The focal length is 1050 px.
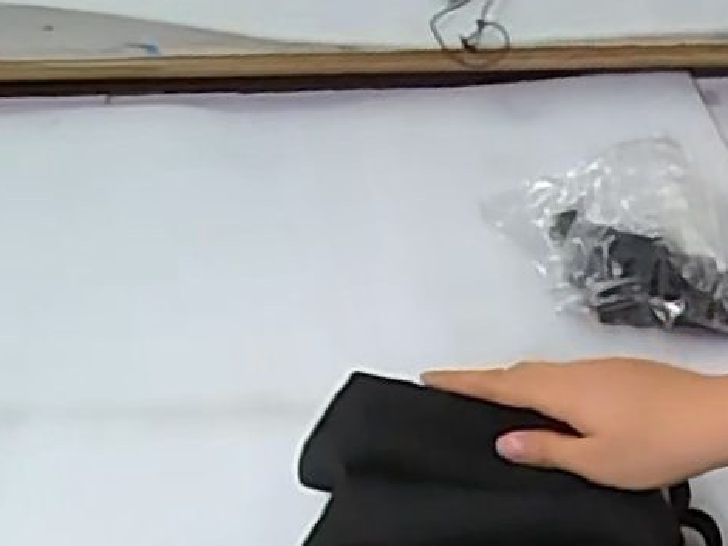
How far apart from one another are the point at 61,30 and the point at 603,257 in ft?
1.55

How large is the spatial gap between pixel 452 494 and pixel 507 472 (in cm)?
3.5

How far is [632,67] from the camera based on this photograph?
2.776 feet

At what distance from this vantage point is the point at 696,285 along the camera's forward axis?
0.67 meters

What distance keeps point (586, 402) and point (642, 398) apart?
27 millimetres

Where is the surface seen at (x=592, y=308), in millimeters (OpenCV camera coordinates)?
(146, 23, 673)

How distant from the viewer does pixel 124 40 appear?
2.785 feet

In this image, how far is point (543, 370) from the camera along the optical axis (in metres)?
0.55

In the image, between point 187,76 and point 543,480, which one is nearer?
point 543,480

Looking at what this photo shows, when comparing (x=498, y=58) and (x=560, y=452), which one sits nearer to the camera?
(x=560, y=452)

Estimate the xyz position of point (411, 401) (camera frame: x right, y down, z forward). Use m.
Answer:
(0.025, 0.068, 0.554)

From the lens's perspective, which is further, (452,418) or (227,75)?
(227,75)

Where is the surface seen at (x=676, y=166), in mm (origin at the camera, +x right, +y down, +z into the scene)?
(216, -74, 733)

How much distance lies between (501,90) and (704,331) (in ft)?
0.93

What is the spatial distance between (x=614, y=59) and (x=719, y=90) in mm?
91

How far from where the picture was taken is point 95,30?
2.775ft

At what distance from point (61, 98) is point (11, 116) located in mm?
46

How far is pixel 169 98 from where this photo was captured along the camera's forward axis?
88.1cm

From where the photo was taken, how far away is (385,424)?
0.54m

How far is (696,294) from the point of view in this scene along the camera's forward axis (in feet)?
2.18

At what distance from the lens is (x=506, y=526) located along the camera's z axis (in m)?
0.50
